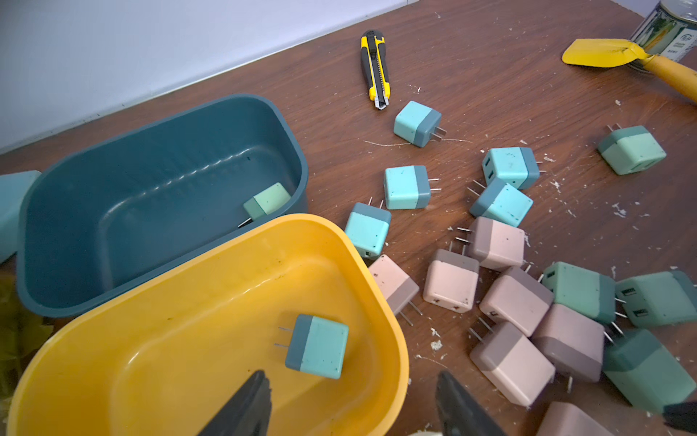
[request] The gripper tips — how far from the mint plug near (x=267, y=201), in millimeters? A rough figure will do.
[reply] 202 millimeters
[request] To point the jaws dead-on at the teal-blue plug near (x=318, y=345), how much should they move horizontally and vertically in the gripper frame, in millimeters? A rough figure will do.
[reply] left: 24 millimeters, down: 72 millimeters
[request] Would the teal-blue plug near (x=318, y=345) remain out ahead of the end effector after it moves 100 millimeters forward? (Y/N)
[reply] N
